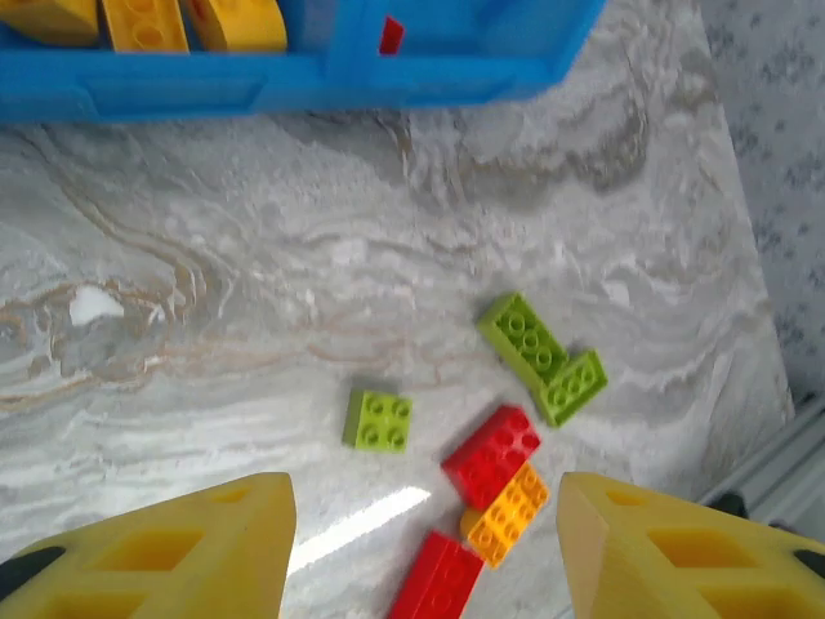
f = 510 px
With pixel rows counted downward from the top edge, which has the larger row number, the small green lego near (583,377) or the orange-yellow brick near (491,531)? the orange-yellow brick
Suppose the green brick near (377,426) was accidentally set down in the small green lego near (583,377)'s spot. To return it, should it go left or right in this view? left
